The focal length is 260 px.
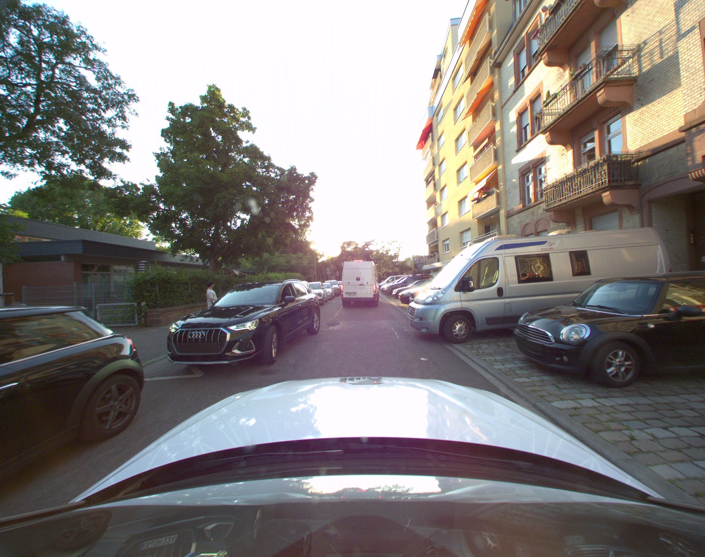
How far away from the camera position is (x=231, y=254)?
58.6 feet

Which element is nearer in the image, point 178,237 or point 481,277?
point 481,277

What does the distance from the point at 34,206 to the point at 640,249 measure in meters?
70.2

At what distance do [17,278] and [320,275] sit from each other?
3645cm

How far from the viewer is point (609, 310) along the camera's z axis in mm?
3846

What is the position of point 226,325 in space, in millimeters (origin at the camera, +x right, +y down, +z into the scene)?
(-2211, 814, 4459)

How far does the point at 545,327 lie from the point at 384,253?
63.0m

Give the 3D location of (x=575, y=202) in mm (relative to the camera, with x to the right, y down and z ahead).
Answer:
(8273, -2795, 10014)

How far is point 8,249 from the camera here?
10493 mm

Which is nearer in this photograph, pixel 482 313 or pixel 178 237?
pixel 482 313

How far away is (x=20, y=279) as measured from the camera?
45.0ft

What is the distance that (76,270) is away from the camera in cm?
1373

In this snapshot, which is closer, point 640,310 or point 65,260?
point 640,310

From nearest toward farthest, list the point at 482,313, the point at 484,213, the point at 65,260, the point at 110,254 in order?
the point at 482,313
the point at 65,260
the point at 110,254
the point at 484,213

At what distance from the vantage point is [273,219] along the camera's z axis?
51.9 ft

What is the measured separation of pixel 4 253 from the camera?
422 inches

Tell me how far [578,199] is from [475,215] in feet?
32.3

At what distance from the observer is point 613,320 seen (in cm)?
351

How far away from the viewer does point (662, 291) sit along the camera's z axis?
11.7 ft

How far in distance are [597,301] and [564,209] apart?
350 inches

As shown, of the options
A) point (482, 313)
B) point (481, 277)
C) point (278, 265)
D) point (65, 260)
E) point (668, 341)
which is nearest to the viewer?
point (668, 341)

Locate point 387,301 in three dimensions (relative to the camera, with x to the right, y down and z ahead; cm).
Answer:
(222, 177, 1914)

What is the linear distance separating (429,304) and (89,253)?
17312 mm
